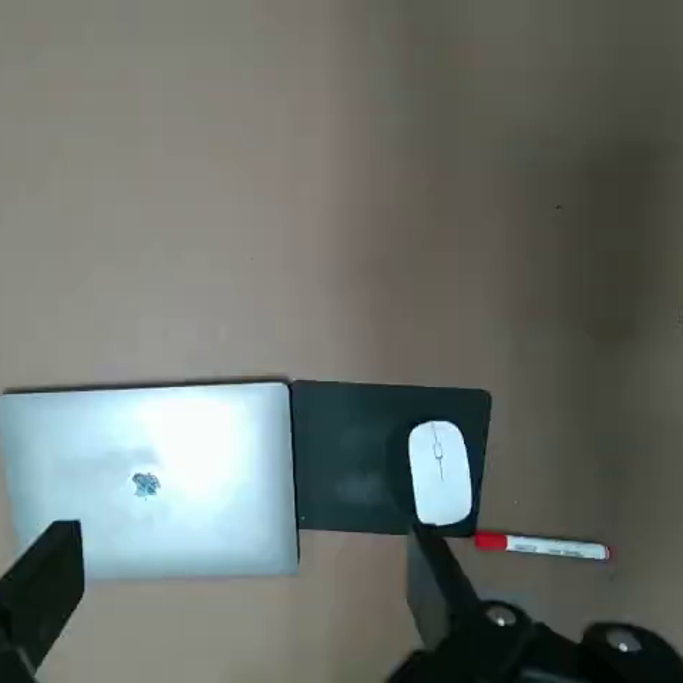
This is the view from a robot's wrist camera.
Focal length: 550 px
Physically, the laptop at pixel column 172, row 475 is about 11.9 inches in length.
